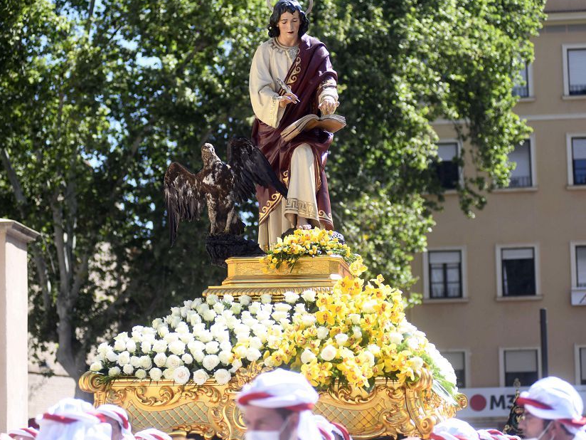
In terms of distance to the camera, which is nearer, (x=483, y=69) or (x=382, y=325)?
(x=382, y=325)

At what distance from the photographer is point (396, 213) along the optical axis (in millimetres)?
27962

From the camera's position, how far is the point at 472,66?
1146 inches

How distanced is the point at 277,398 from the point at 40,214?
77.5 feet

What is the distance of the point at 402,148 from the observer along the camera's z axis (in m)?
27.3

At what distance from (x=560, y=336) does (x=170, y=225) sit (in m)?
28.3

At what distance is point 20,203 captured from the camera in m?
26.8

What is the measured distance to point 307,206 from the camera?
1179cm

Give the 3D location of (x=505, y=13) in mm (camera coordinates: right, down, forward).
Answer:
(5587, -5419, 32084)

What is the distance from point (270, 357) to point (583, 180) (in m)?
32.4

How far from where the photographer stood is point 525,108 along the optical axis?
3998 cm

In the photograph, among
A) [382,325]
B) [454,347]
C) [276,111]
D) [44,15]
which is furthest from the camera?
[454,347]

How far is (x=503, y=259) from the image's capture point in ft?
130

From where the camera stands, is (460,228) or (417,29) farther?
(460,228)

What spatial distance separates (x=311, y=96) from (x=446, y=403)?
3.93 m

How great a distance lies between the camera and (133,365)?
9302 mm

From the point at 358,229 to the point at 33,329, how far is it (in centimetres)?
779

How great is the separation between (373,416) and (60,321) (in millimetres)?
18161

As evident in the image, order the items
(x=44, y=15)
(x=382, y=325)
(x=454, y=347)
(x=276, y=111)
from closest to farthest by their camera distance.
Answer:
(x=382, y=325)
(x=276, y=111)
(x=44, y=15)
(x=454, y=347)

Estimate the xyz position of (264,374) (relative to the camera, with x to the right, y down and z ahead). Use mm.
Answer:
(-106, 585, 4601)

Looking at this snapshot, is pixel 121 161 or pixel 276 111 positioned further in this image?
pixel 121 161

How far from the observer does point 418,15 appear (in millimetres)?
27447

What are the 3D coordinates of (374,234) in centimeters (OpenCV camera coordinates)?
(180, 32, 2689)
